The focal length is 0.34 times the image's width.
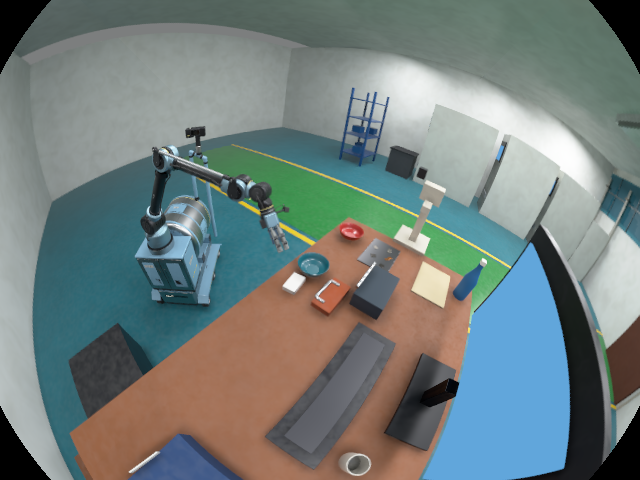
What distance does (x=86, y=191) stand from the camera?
2687 millimetres

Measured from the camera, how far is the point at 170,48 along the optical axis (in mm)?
3044

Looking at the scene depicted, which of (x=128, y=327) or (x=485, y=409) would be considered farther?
(x=128, y=327)

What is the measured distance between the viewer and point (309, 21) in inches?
122.44

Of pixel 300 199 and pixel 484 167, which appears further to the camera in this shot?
pixel 484 167

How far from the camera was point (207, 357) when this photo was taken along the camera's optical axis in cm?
61.8

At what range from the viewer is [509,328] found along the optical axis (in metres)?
0.368

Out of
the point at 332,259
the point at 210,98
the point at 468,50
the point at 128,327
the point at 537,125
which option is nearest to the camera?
the point at 332,259

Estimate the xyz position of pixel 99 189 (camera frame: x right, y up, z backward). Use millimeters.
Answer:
(-4656, 1066, -2797)

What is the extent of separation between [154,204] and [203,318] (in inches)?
38.83

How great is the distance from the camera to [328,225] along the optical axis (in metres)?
2.759

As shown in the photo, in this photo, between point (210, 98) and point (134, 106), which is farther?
point (210, 98)

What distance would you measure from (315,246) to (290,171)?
127.32 inches

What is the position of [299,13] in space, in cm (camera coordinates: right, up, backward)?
(-41.6, 459.4, -266.6)

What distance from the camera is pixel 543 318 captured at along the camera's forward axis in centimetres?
25.4

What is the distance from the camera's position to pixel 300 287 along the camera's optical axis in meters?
0.948

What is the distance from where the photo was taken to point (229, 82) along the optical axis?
203.11 inches

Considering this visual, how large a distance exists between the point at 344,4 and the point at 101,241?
520.0 cm

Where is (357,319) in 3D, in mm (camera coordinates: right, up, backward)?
(156, -330, -852)

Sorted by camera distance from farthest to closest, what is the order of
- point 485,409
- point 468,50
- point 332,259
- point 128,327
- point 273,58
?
point 273,58, point 468,50, point 128,327, point 332,259, point 485,409

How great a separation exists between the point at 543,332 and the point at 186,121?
723.0 centimetres

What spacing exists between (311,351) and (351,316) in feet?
0.766

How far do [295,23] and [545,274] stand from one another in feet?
19.946
